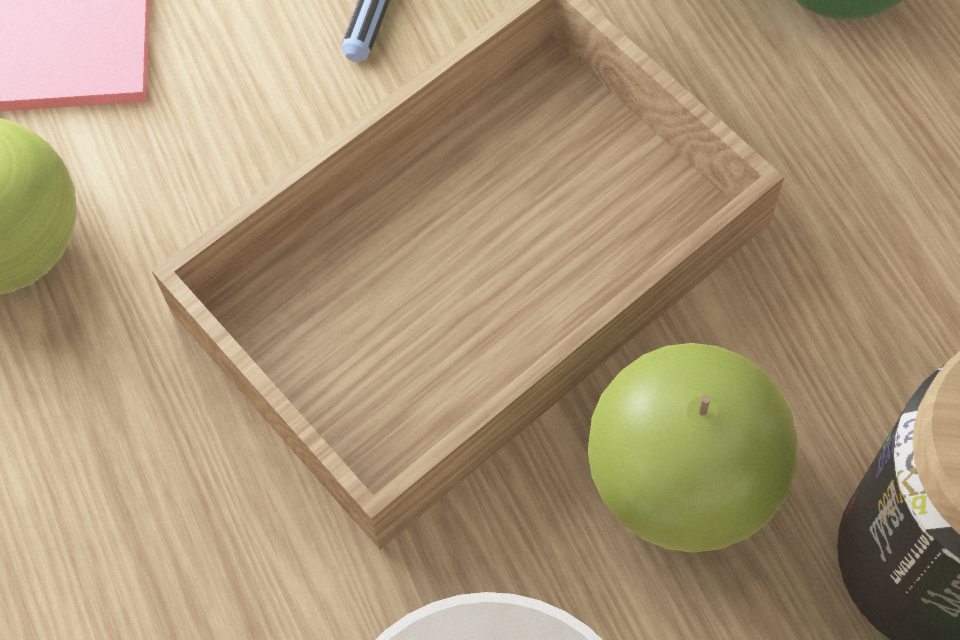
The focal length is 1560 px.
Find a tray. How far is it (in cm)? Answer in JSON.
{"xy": [467, 254], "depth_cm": 55.4}
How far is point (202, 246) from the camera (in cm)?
52.3
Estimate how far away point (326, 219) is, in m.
0.561
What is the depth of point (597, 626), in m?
0.499
